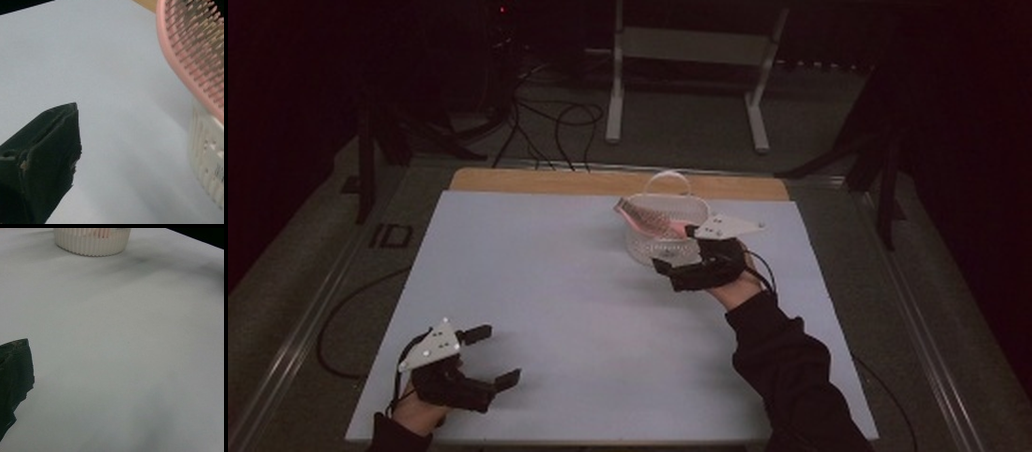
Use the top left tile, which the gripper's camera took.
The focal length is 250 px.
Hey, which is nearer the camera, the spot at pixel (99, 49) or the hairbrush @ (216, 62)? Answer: the hairbrush @ (216, 62)
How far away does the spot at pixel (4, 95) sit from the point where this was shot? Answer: 13.5 in
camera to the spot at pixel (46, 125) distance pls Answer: 3.1 in
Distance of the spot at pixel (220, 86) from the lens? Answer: 6.0 in
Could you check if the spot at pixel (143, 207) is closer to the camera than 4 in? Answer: nope
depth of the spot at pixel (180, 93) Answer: 12.3 in
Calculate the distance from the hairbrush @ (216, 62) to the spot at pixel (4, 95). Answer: 10.8 in
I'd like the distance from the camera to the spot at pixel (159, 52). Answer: 14.9 in
